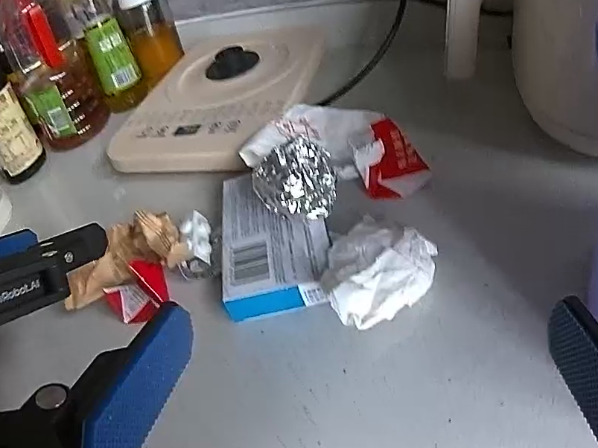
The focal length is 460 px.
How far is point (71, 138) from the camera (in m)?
0.413
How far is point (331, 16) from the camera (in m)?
0.475
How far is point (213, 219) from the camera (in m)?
0.308
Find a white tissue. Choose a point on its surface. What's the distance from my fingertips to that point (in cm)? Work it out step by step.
Where the fingertips would meet: pixel (370, 297), depth ~ 12.9 cm
White tissue: pixel (381, 267), depth ~ 22.7 cm
Forward = object depth - fingertip depth = 22.7 - 12.9 = 9.8 cm
Right of the fingertips ~ 0.6 cm
Down from the fingertips ~ 1.2 cm
Distance = sqrt(forward**2 + right**2 + down**2) = sqrt(9.8**2 + 0.6**2 + 1.2**2) = 9.9 cm
